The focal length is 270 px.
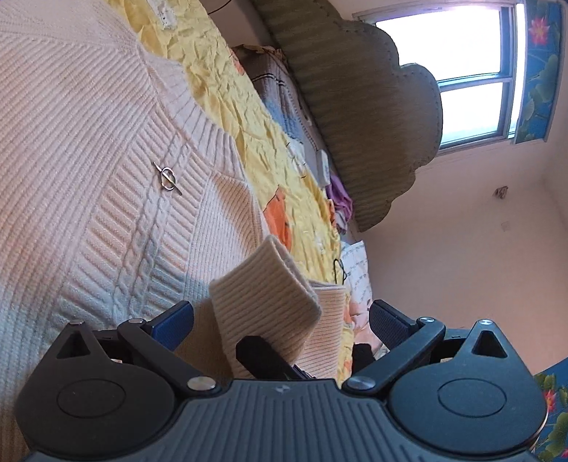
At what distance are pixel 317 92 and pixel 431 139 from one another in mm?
845

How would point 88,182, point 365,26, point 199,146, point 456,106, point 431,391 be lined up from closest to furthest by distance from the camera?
point 431,391 < point 88,182 < point 199,146 < point 365,26 < point 456,106

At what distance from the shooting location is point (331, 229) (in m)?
0.82

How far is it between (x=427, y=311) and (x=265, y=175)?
2.32 meters

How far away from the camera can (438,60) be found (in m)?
1.15

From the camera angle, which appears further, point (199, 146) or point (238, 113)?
point (238, 113)

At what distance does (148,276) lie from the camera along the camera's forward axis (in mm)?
162

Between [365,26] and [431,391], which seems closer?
[431,391]

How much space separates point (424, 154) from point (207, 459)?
197.4 centimetres

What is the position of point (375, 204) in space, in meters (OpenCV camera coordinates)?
(0.734, -0.217, 2.101)

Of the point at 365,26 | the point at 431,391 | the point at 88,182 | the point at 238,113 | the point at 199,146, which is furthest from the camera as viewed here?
the point at 365,26

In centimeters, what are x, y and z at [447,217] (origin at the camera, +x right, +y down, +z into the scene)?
(151.9, -13.7, 222.2)

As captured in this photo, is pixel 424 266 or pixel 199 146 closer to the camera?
pixel 199 146

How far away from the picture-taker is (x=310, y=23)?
96.2 cm

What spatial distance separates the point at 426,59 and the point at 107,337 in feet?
5.59

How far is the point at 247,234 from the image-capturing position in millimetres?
297

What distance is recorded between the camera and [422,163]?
1.73 m

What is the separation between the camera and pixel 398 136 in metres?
1.53

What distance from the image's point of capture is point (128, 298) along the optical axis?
0.14 meters

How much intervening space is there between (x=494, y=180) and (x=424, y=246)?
0.94m

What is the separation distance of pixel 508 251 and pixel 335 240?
2.27 meters

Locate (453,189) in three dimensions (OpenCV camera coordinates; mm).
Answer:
(1449, -363, 1995)

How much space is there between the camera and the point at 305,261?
51.9 cm
